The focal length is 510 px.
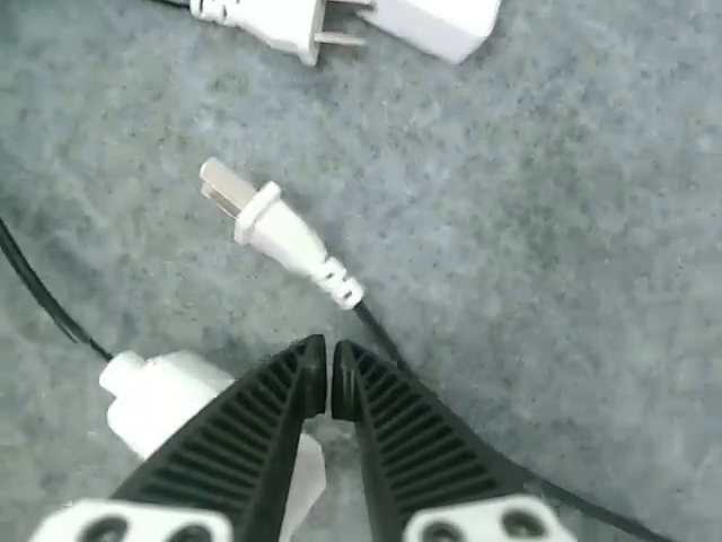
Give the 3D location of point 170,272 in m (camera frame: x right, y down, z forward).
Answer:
(-0.053, 0.002, 0.146)

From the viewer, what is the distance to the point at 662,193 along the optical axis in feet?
0.574

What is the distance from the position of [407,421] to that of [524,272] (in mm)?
81

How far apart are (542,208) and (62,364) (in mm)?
150

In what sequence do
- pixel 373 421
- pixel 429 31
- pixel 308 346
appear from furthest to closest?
pixel 429 31 → pixel 308 346 → pixel 373 421

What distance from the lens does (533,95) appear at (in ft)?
0.561

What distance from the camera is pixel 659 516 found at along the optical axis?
163 mm

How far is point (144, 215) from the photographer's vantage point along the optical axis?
0.147 m

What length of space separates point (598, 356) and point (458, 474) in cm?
9.9

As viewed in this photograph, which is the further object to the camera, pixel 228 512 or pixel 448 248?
pixel 448 248

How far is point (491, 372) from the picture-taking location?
0.519 feet

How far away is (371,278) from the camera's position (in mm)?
155

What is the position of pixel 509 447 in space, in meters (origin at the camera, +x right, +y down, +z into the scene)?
(0.047, 0.055, 0.157)

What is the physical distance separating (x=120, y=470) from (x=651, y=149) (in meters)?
0.194

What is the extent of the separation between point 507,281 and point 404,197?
42 millimetres

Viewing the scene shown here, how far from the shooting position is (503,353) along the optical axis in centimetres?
15.9

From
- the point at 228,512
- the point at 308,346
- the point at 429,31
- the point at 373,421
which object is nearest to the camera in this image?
the point at 228,512

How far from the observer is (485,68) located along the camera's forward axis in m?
0.169

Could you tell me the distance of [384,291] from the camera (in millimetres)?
155

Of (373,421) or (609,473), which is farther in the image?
(609,473)

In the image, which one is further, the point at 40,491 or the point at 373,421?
the point at 40,491

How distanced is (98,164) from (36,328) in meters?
0.048

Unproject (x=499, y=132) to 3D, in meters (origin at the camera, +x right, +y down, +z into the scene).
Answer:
(0.047, -0.043, 0.168)
